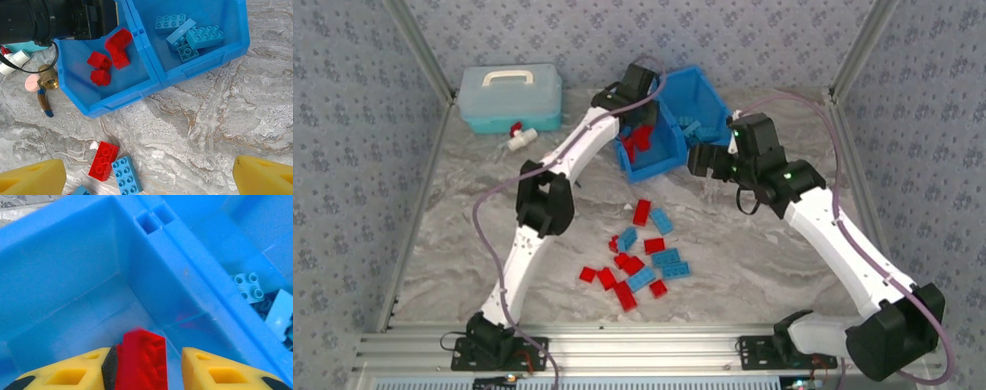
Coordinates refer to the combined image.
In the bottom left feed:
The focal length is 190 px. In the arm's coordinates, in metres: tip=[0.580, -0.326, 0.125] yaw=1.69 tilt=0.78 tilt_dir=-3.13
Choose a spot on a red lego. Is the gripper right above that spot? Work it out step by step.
Red lego: pixel (142, 363)
Spot straight below the gripper: (141, 356)
Error right in the image ≈ 0.000 m
Error up in the image ≈ -0.005 m
Image right, in the arm's axes = (cos(yaw), sin(yaw)) = (cos(1.69), sin(1.69)) = (-0.119, 0.993)
Image up, in the arm's axes = (-sin(yaw), cos(yaw)) = (-0.993, -0.119)
Move = error right × image right + error up × image up = 0.000 × (-0.119, 0.993) + (-0.005) × (-0.993, -0.119) = (0.005, 0.001) m
Goal = tip + move = (0.580, -0.326) + (0.005, 0.001) = (0.585, -0.325) m
Distance to move = √(0.005² + 0.001²) = 0.005 m
Lined up (within 0.02 m)? 0.005 < 0.02, so yes
